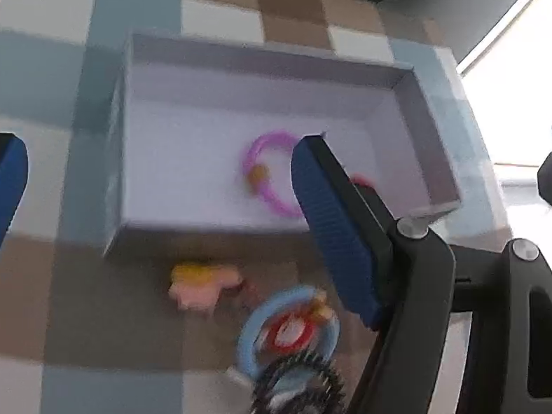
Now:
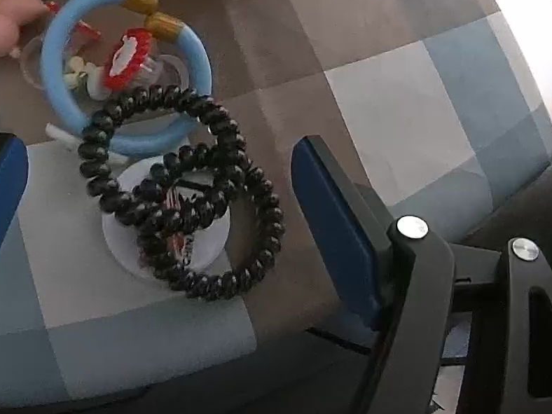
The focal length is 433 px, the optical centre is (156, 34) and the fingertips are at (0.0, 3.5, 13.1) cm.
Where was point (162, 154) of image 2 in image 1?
[291, 391]
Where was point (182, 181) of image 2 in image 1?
[303, 411]
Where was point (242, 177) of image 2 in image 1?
out of view
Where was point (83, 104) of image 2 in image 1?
[260, 360]
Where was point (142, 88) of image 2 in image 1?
[297, 353]
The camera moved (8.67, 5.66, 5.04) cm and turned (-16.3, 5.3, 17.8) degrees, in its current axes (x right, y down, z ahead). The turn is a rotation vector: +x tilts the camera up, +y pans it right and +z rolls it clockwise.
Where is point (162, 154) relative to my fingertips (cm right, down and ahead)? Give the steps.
In image 1: (291, 391)
Lens distortion: too large to triangulate
Depth by eye ≈ 14.0 cm
Right of the camera = (x - centre x) · depth / focal length = (162 - 156) · 14.0 / 433 = 0.2 cm
Down from the camera = (y - centre y) · depth / focal length = (154 - 34) · 14.0 / 433 = 3.9 cm
From the fingertips = (right, down, depth) - fingertips = (0.2, 3.9, 14.0) - (0.0, 3.5, 13.1) = (0.2, 0.4, 0.9) cm
Between the fingers? maybe
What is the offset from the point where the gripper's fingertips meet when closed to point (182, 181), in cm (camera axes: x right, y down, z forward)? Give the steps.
In image 1: (303, 411)
Lens distortion: too large to triangulate
Depth by eye ≈ 13.3 cm
Right of the camera ≈ 0.8 cm
Down from the camera ≈ 4.7 cm
From the fingertips = (right, down, depth) - fingertips = (0.8, 4.7, 13.3) - (0.0, 3.5, 13.1) = (0.8, 1.2, 0.2) cm
Between the fingers? maybe
